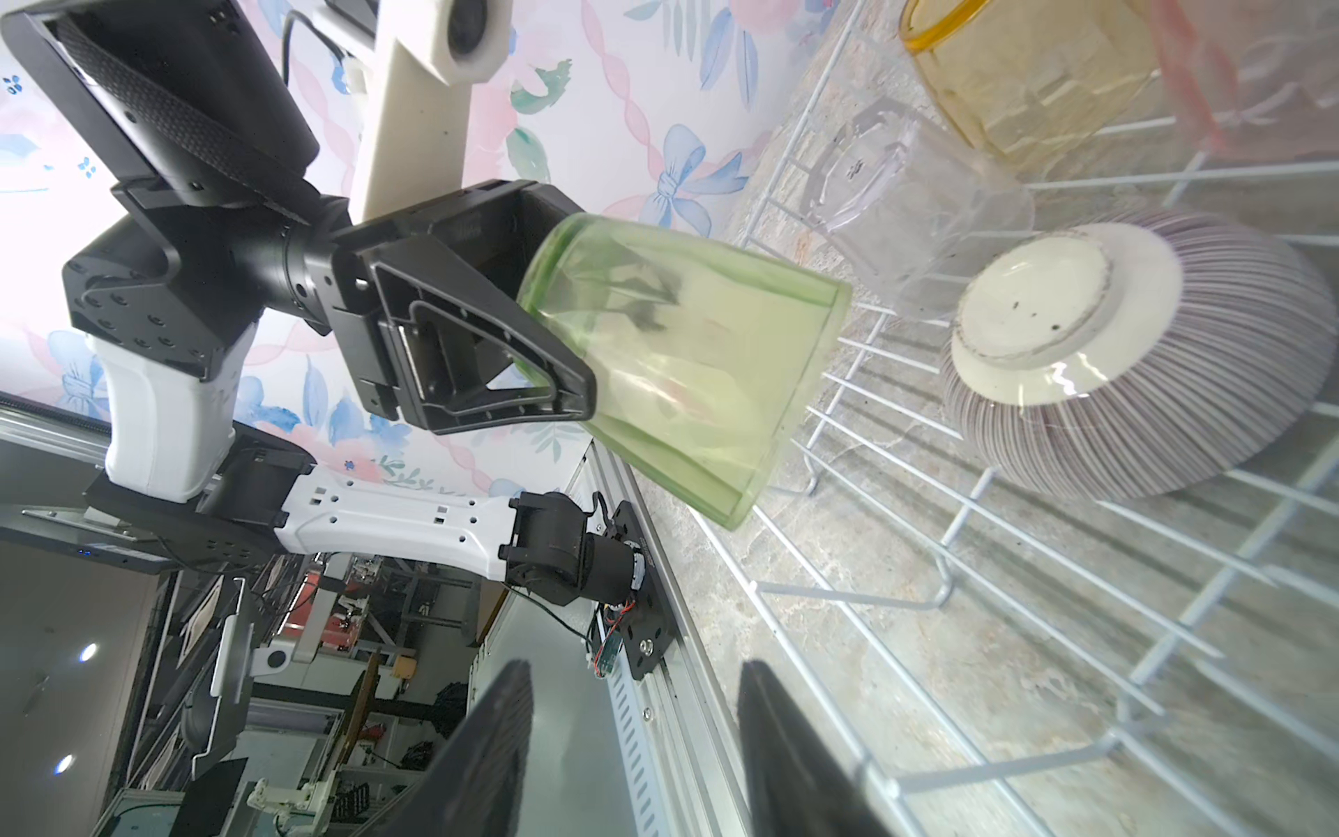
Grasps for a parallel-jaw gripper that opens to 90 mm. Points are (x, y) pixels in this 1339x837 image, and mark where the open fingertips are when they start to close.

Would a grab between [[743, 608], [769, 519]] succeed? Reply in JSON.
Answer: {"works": true}

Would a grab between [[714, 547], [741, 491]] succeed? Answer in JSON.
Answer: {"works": false, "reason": "off_balance"}

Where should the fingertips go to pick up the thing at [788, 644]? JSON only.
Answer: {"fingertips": [[759, 636], [803, 532]]}

